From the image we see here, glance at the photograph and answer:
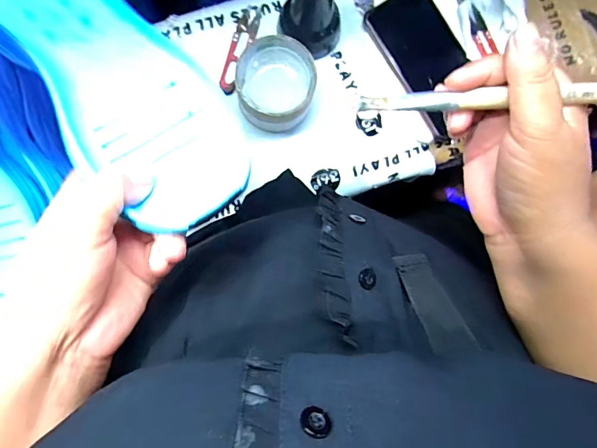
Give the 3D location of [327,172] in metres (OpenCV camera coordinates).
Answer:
(0.033, -0.057, 0.454)

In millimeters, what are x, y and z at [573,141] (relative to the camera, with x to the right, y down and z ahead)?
(149, -45, 225)

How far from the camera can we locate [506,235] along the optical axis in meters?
0.258

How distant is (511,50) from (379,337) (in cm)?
17.2

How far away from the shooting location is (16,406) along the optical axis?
0.637 feet

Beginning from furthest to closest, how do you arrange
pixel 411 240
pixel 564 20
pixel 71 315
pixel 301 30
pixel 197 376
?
pixel 564 20
pixel 301 30
pixel 411 240
pixel 71 315
pixel 197 376

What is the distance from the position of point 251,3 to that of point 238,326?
0.382 meters

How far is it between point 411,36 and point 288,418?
43.2 centimetres

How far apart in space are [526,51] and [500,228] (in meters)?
0.103

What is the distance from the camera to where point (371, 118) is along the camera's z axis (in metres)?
0.466

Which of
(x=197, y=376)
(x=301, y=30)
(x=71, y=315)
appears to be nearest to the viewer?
(x=197, y=376)

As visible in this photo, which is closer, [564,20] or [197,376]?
[197,376]

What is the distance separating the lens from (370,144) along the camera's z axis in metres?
0.465

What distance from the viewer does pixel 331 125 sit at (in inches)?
18.25

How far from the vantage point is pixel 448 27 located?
1.527 ft

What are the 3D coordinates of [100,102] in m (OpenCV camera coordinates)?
(-0.126, -0.077, 0.255)

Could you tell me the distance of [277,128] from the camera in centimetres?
44.9

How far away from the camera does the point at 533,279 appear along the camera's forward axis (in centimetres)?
25.9

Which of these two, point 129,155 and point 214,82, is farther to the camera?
point 214,82

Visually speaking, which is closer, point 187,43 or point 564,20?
point 187,43

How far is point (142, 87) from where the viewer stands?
269 mm

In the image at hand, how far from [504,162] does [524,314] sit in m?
0.109

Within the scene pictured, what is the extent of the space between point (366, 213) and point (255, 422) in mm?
212
